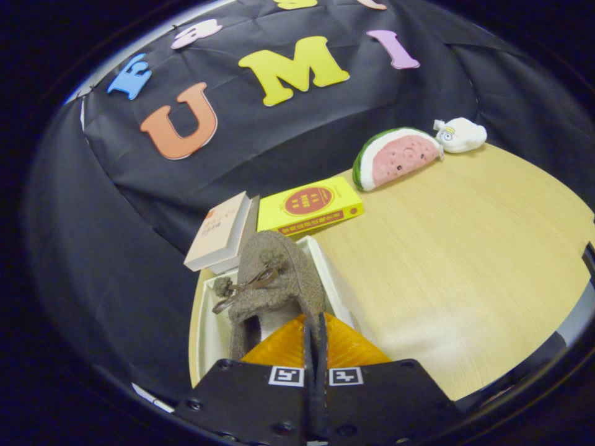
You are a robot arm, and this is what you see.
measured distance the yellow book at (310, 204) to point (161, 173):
26.6 in.
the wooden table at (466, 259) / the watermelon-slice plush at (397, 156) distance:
13.9 in.
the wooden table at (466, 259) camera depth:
9.6 in.
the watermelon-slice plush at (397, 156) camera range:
18.0 in.
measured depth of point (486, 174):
14.1 in.
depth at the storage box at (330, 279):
8.2 in.
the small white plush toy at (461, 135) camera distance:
16.2 in.
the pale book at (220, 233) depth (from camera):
19.3 in.
